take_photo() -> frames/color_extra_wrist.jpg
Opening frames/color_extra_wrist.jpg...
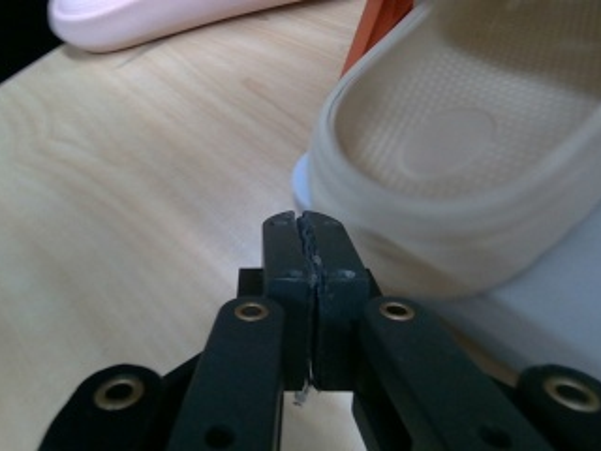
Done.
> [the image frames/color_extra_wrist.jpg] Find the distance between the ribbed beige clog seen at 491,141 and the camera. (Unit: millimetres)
145 millimetres
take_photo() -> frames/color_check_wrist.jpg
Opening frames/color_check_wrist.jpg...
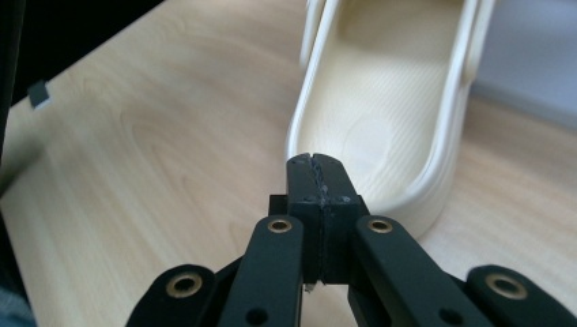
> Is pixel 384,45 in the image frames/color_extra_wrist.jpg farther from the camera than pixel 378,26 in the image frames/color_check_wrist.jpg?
nope
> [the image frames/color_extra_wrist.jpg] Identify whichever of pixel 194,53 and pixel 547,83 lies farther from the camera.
pixel 194,53
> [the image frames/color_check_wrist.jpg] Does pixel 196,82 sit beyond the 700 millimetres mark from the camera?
nope
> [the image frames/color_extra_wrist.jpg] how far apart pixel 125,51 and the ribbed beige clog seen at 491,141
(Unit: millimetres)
257 millimetres
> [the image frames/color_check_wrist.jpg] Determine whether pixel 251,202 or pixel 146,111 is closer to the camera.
pixel 251,202
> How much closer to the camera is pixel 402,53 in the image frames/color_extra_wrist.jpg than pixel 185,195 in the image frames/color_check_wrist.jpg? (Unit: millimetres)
61 millimetres
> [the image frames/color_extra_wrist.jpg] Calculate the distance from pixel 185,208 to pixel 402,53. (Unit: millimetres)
119 millimetres
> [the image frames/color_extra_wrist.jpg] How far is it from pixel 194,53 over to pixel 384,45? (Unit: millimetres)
171 millimetres
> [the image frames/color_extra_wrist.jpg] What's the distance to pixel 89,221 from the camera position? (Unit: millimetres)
203 millimetres
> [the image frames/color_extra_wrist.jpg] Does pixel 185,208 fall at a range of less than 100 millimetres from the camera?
nope
